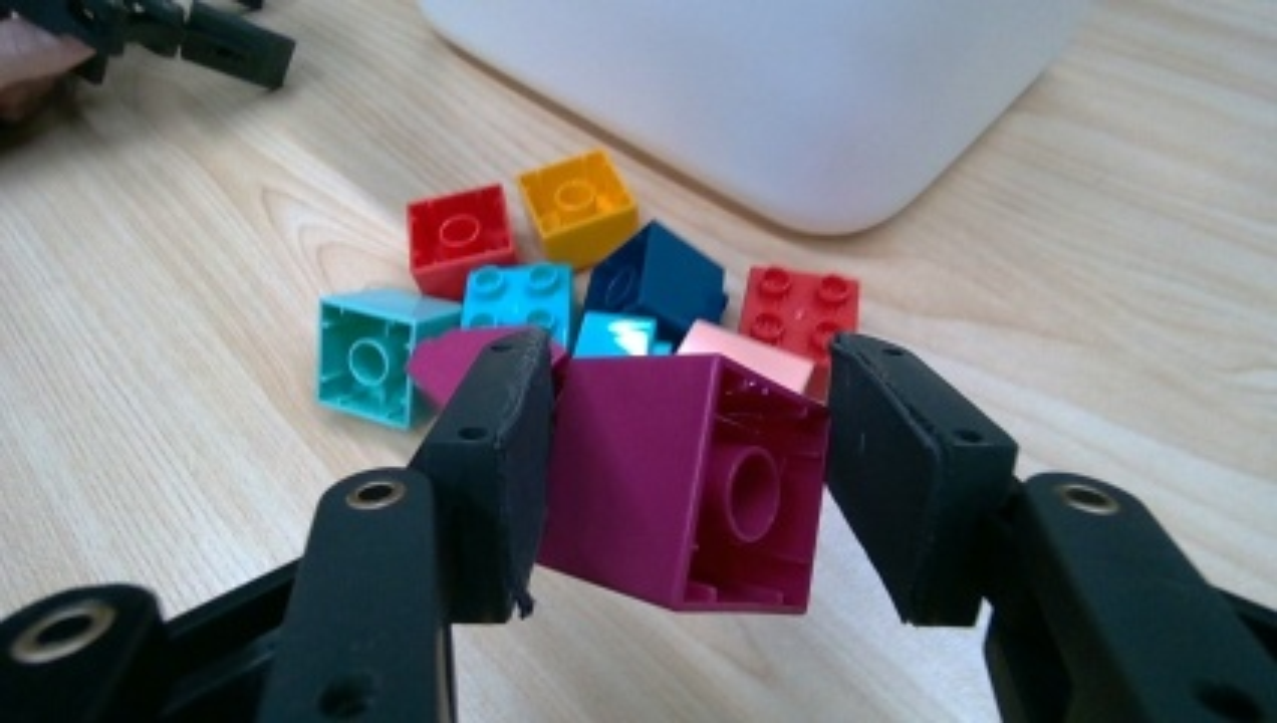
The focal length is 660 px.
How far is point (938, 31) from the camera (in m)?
0.150
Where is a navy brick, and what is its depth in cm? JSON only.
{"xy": [655, 278], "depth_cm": 17.9}
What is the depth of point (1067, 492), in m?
0.069
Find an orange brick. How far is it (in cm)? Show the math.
Position in the image: (579, 206)
Edges: (535, 227), (632, 193)
Apparent size = √((632 − 535)² + (227 − 193)²) = 103 px
Real size ≈ 3.4 cm
Depth = focal length × real size / apparent size = 660 × 3.4 / 103 = 21.8 cm
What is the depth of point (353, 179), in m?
0.258
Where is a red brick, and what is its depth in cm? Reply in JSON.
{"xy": [459, 236], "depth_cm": 21.2}
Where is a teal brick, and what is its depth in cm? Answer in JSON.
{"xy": [365, 356], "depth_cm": 18.7}
